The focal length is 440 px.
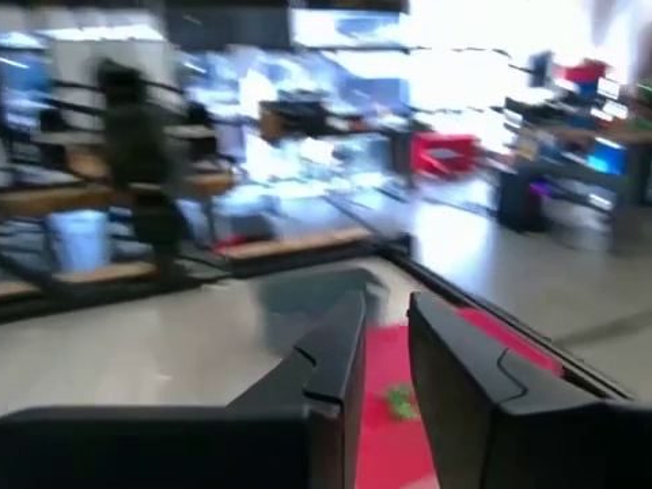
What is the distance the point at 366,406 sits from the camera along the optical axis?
1.362 ft

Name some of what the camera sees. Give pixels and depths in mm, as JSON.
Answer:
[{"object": "pink bin", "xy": [387, 364], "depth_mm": 432}]

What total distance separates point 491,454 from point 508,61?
15.857 ft

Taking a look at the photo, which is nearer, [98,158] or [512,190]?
[98,158]

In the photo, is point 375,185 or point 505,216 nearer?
point 505,216

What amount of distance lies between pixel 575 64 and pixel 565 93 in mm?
297

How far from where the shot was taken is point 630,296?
2.452 metres

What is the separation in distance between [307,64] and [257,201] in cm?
130.6

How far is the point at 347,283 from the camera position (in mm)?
595

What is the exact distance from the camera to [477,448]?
65mm

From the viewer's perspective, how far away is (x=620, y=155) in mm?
3539

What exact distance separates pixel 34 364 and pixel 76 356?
4.4 cm

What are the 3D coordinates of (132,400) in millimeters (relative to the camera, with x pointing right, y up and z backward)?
(-195, -157, -459)

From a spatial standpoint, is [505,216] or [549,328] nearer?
[549,328]

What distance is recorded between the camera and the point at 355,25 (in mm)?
3966

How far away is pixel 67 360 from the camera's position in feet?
1.777

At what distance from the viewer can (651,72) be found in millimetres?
3530

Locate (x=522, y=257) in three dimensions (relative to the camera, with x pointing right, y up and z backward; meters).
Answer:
(1.444, -0.095, -3.169)
